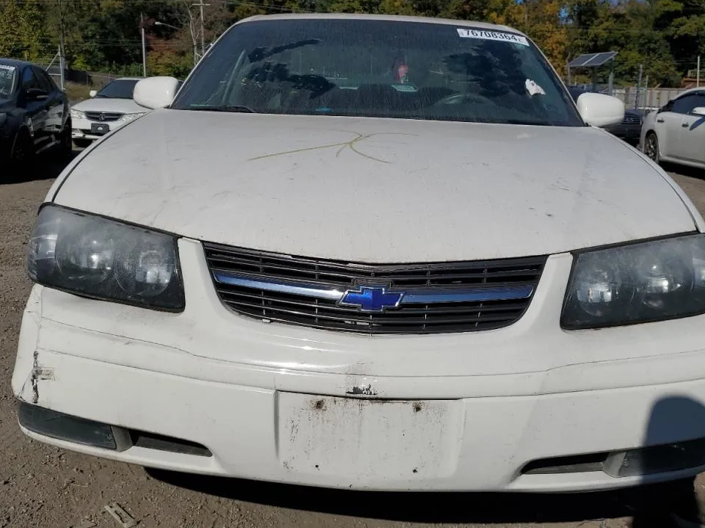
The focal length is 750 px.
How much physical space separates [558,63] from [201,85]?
66070 millimetres

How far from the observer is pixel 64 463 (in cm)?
259

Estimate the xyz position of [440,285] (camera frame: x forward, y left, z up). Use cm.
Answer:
(181, -22, -5)

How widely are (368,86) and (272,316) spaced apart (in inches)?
60.0

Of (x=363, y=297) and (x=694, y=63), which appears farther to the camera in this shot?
(x=694, y=63)

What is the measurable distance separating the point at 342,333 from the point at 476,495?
1.03 m

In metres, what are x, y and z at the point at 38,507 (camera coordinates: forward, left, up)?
(2.33, 0.96, -0.75)

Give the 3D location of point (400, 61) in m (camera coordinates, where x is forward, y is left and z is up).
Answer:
(3.15, -0.20, 0.86)

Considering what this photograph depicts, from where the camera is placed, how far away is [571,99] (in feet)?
10.6

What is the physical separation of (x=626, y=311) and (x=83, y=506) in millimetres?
1722

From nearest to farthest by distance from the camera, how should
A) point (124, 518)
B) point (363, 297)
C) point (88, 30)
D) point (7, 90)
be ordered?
point (363, 297), point (124, 518), point (7, 90), point (88, 30)

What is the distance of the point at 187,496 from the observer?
2.42 m

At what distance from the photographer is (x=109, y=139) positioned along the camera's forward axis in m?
2.61

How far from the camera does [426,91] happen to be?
306 centimetres

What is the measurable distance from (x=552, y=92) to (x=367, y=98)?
819 mm

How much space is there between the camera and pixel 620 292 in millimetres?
1909

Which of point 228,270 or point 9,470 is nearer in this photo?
point 228,270

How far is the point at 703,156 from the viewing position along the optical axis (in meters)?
11.3

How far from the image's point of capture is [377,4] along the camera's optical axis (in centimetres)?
6946

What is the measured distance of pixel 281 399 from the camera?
1761 millimetres

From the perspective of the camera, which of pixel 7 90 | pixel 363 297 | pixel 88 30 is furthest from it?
pixel 88 30

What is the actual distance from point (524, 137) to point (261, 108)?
103 centimetres

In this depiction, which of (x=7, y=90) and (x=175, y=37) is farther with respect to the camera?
(x=175, y=37)
